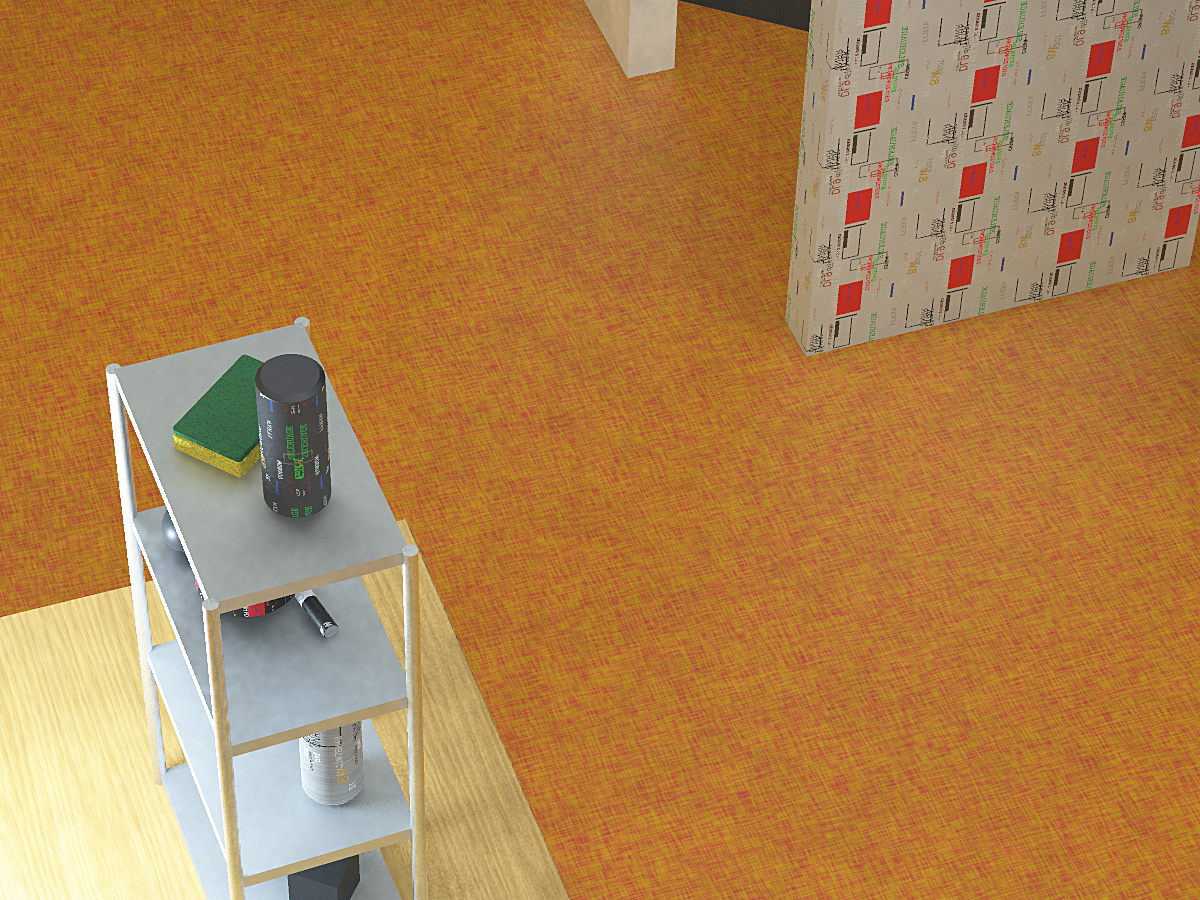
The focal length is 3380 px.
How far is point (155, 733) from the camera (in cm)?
306.6
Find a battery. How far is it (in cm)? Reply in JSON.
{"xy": [317, 613], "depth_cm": 277.5}
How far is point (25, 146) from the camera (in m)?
4.667
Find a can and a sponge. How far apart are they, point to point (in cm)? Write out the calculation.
Can: pixel (293, 435), depth ≈ 256.2 cm
Sponge: pixel (224, 421), depth ≈ 267.1 cm
Offset across the image ≈ 6.5 cm
Depth offset = 267.1 - 256.2 = 10.9 cm
Distance = sqrt(offset across the image^2 + depth offset^2) = sqrt(6.5^2 + 10.9^2) = 12.7 cm
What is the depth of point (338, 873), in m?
2.976
